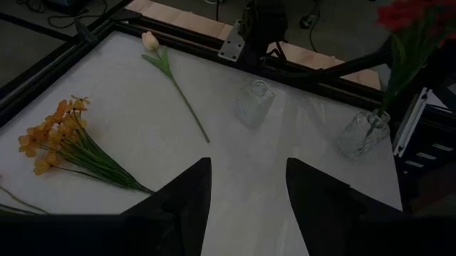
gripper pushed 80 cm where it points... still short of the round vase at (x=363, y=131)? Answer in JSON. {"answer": false}
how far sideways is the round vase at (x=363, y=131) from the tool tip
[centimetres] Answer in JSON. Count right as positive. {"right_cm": 23.9}
